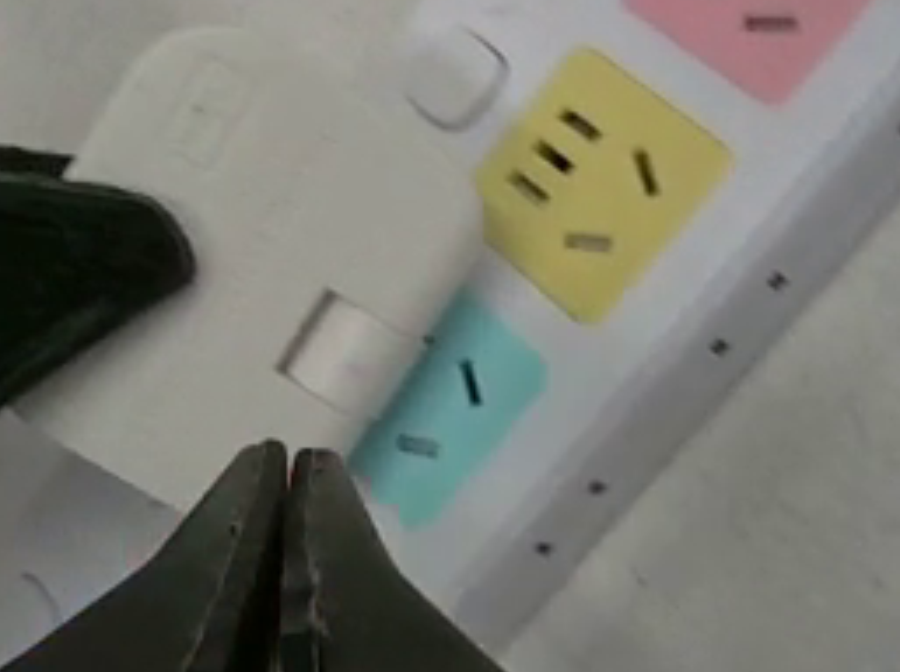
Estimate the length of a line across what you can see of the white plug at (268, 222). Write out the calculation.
Physical size ≈ 6.5 cm
Edges: (119, 475), (349, 86)
Size in pixels = √((349 − 119)² + (475 − 86)²) = 452 px
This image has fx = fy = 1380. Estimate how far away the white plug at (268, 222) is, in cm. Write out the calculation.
Distance = focal length × physical size / size in pixels = 1380 × 6.5 / 452 = 19.8 cm
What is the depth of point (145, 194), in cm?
19.2
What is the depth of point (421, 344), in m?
0.205
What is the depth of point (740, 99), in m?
0.204
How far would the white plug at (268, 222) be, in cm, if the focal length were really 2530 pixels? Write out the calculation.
Distance = focal length × physical size / size in pixels = 2530 × 6.5 / 452 = 36.4 cm
